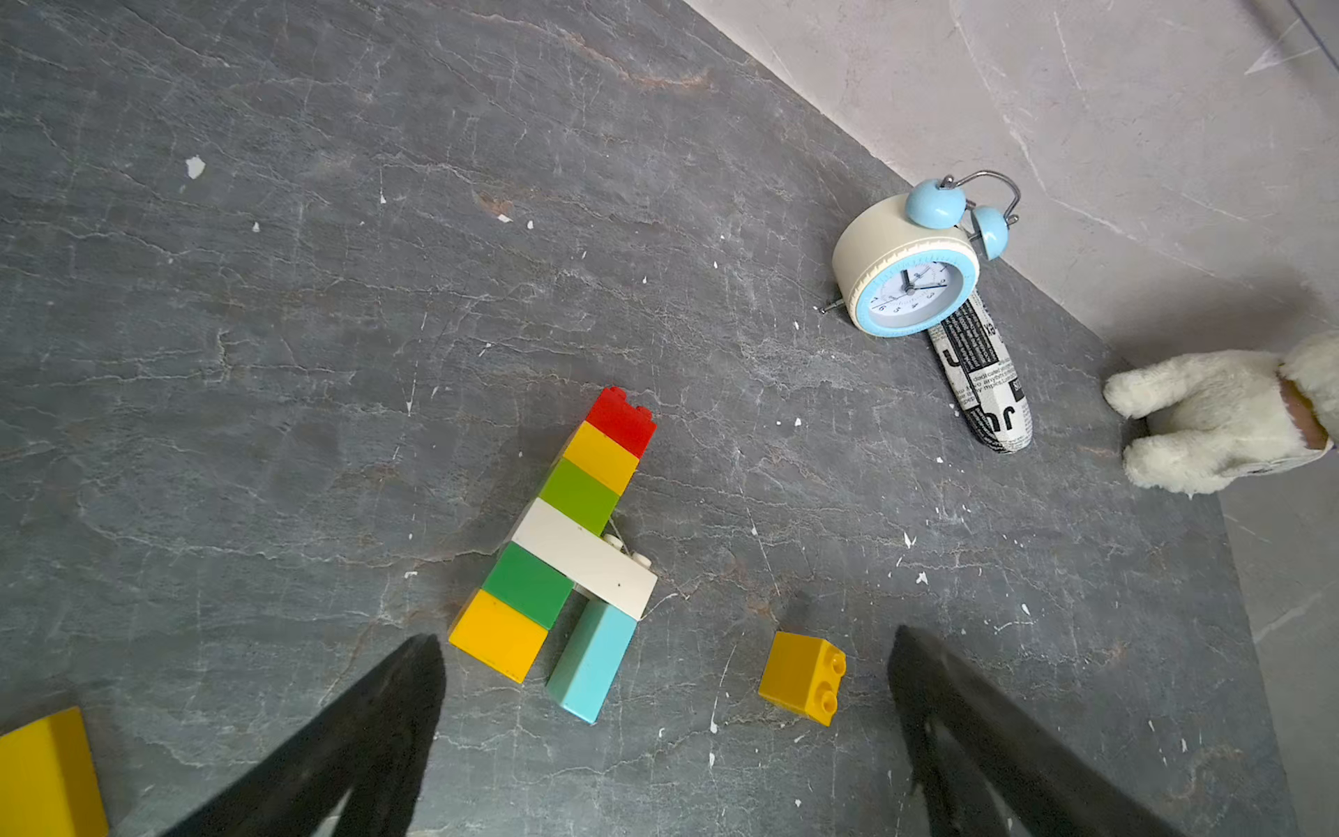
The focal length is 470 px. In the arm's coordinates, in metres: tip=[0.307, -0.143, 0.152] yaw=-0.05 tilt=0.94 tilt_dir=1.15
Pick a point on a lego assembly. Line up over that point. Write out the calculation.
Lego assembly: at (572, 530)
Spot straight below the gripper: (547, 635)
Offset right in the picture ~ 0.006 m
Offset up in the picture ~ 0.038 m
Picture right, in the arm's axes = (cos(yaw), sin(yaw)) = (cos(-0.05), sin(-0.05)) = (0.999, -0.050)
Picture up, in the arm's axes = (-sin(yaw), cos(yaw)) = (0.050, 0.999)
Move = offset right * picture right + offset up * picture up = 0.006 * (0.999, -0.050) + 0.038 * (0.050, 0.999) = (0.008, 0.038) m
Target = tip + move = (0.307, -0.143) + (0.008, 0.038) = (0.315, -0.105) m
Length of the move = sqrt(0.008**2 + 0.038**2) = 0.039 m
Lined up to begin with (within 0.02 m)? 0.039 >= 0.02, so no
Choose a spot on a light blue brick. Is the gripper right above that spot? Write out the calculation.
Light blue brick: at (593, 660)
Spot straight below the gripper: (547, 635)
Offset right in the picture ~ 0.019 m
Offset up in the picture ~ -0.008 m
Picture right, in the arm's axes = (cos(yaw), sin(yaw)) = (cos(-0.05), sin(-0.05)) = (0.999, -0.050)
Picture up, in the arm's axes = (-sin(yaw), cos(yaw)) = (0.050, 0.999)
Move = offset right * picture right + offset up * picture up = 0.019 * (0.999, -0.050) + (-0.008) * (0.050, 0.999) = (0.019, -0.009) m
Target = tip + move = (0.307, -0.143) + (0.019, -0.009) = (0.326, -0.152) m
Length of the move = sqrt(0.019**2 + (-0.009)**2) = 0.021 m
Lined up (within 0.02 m)? 0.021 >= 0.02, so no
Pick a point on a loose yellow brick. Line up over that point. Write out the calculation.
Loose yellow brick: at (804, 677)
Spot straight below the gripper: (547, 635)
Offset right in the picture ~ 0.124 m
Offset up in the picture ~ -0.020 m
Picture right, in the arm's axes = (cos(yaw), sin(yaw)) = (cos(-0.05), sin(-0.05)) = (0.999, -0.050)
Picture up, in the arm's axes = (-sin(yaw), cos(yaw)) = (0.050, 0.999)
Move = offset right * picture right + offset up * picture up = 0.124 * (0.999, -0.050) + (-0.020) * (0.050, 0.999) = (0.123, -0.026) m
Target = tip + move = (0.307, -0.143) + (0.123, -0.026) = (0.430, -0.169) m
Length of the move = sqrt(0.123**2 + (-0.026)**2) = 0.126 m
Lined up to begin with (within 0.02 m)? 0.126 >= 0.02, so no
